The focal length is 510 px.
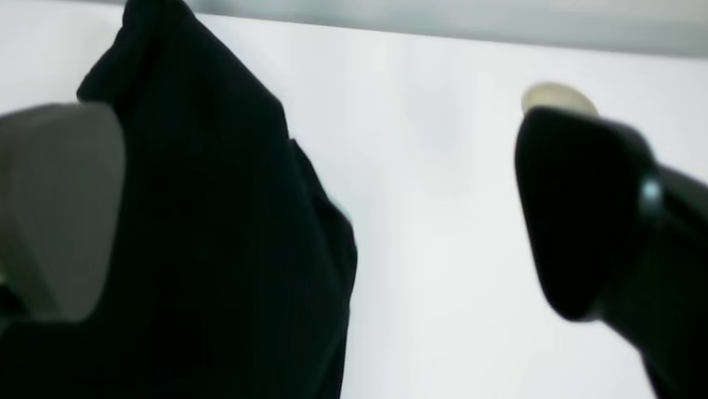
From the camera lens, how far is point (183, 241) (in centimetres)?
32.5

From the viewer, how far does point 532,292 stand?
1.174 feet

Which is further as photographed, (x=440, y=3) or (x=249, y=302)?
(x=440, y=3)

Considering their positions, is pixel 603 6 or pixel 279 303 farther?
pixel 603 6

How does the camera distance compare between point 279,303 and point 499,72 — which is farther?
point 499,72

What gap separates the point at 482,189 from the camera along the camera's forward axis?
1.260ft

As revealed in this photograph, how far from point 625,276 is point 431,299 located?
279 mm

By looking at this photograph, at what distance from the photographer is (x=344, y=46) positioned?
1.413 ft

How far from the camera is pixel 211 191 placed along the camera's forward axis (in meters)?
0.34

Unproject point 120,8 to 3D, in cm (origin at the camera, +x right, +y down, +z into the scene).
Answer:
(-20.9, -17.1, 43.0)

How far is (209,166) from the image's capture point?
0.35 metres

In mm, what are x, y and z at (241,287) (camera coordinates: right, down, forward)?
(-72, 55, 318)

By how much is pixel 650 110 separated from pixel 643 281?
0.44 metres

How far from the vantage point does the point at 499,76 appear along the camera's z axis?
1.428ft

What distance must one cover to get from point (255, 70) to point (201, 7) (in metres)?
0.15

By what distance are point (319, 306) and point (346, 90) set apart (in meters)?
0.18

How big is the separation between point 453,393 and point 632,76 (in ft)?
1.05

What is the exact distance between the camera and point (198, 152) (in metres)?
0.35

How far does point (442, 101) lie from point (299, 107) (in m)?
0.12

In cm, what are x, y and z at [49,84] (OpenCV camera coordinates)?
(-24.2, -9.1, 38.0)

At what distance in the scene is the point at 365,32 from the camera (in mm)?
440
